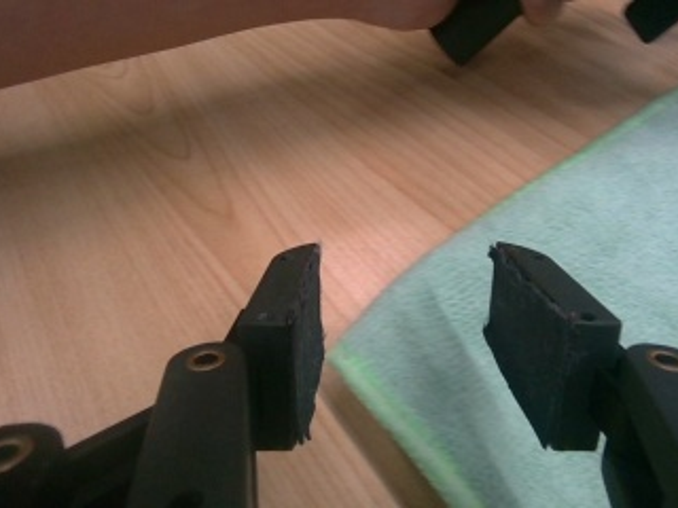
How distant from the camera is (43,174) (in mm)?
194

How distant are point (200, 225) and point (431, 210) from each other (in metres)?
0.083

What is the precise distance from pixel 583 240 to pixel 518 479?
8.1cm

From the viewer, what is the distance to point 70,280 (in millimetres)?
160

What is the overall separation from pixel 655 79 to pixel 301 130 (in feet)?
0.518

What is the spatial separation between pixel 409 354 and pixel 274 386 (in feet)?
0.160

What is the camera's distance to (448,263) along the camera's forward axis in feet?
0.452

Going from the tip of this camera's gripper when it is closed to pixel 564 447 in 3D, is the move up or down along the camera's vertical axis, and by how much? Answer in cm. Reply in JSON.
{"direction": "down", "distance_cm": 2.5}

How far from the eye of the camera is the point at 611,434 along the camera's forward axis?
6.5 centimetres

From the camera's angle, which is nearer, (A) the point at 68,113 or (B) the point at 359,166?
(B) the point at 359,166

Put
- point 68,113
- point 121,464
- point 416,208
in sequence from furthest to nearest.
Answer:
point 68,113 → point 416,208 → point 121,464

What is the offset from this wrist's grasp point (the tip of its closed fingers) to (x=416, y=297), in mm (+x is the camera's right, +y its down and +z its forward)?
(6, 6, 19)

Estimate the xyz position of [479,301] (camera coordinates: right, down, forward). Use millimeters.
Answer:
(39, 13, 125)

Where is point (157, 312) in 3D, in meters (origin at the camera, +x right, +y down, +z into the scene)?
(-0.057, 0.018, 0.149)

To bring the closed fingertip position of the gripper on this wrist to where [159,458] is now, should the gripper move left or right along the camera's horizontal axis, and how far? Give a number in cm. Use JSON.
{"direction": "left", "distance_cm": 3.5}

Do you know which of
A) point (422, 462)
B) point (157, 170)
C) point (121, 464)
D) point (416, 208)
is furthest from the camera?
point (157, 170)

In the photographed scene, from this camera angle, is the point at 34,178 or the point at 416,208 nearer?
the point at 416,208

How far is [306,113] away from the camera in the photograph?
0.202 metres

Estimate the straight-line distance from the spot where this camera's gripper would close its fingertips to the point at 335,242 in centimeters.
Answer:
5.1

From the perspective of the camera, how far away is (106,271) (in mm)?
161

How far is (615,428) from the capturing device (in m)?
0.065

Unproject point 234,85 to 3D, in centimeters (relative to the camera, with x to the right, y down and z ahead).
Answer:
(-4.9, -7.9, 21.9)

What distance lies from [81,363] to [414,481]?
0.335ft

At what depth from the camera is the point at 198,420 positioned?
5.7 cm

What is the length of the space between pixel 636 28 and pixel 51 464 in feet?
0.711

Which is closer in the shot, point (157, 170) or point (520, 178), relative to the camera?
point (520, 178)

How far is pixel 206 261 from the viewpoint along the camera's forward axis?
0.159 m
